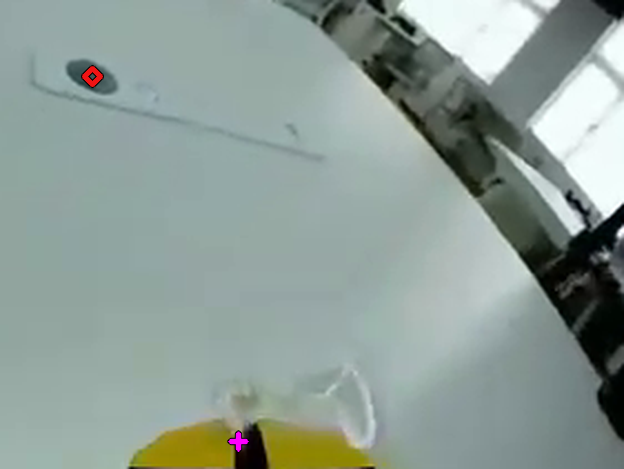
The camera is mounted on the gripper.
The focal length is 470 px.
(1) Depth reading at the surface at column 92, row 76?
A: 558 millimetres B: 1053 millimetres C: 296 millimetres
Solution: C
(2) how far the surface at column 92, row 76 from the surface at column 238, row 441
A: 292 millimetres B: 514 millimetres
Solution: A
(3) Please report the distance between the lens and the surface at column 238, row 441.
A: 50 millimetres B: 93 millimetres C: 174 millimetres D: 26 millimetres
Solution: B
